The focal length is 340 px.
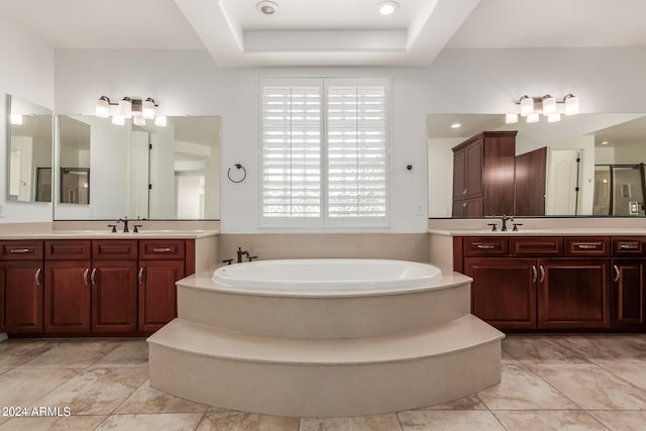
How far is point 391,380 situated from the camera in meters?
1.77

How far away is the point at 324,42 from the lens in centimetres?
299

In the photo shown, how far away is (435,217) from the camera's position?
338 centimetres

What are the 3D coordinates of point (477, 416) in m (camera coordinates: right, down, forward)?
(0.80, 1.03, 1.74)

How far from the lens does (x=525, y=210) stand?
3348 mm

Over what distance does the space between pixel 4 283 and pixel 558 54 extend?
17.7ft

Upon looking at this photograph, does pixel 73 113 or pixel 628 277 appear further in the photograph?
pixel 73 113

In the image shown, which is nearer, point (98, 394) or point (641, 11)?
point (98, 394)

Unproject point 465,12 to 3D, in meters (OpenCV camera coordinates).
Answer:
(1.02, -1.45, 2.43)

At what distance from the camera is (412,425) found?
1.67 metres

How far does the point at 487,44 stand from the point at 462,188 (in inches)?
55.5

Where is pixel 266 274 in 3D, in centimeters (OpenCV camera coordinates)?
(-50, 52, 301)

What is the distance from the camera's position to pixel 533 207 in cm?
335

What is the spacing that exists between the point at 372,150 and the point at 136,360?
104 inches

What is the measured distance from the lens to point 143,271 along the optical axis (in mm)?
2764

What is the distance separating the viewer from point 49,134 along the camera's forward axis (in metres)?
3.29

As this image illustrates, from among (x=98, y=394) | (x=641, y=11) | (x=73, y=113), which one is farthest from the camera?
(x=73, y=113)

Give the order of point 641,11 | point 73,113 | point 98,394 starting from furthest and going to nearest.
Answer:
point 73,113
point 641,11
point 98,394

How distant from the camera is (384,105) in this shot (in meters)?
3.35

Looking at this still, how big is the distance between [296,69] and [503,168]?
2255 mm

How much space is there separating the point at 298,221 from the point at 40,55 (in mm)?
2900

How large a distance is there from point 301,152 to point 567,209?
2702 mm
